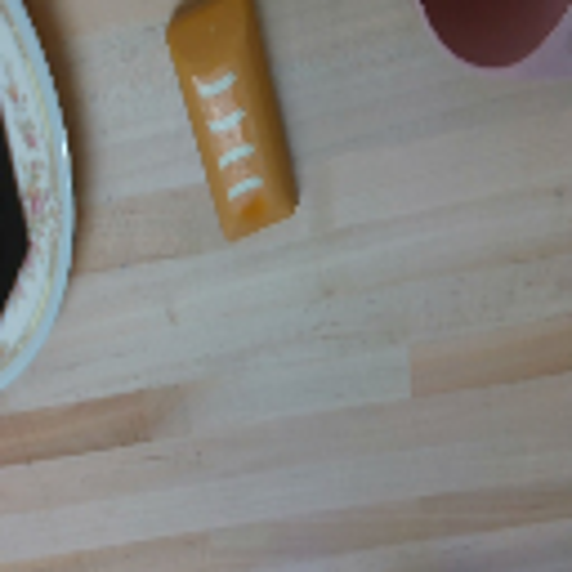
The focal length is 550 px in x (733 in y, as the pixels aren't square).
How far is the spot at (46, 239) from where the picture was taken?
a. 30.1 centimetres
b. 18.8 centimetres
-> a
